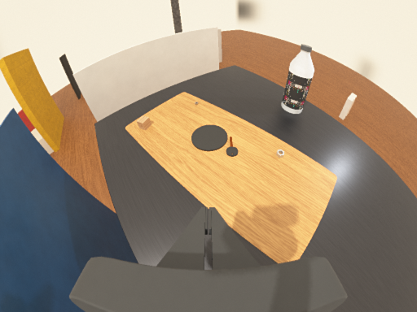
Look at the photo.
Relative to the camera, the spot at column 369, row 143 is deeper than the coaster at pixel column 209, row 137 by 73.1 cm.
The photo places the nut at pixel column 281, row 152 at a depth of 34.5 cm.
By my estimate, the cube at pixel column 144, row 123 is 40.8 cm from the camera.
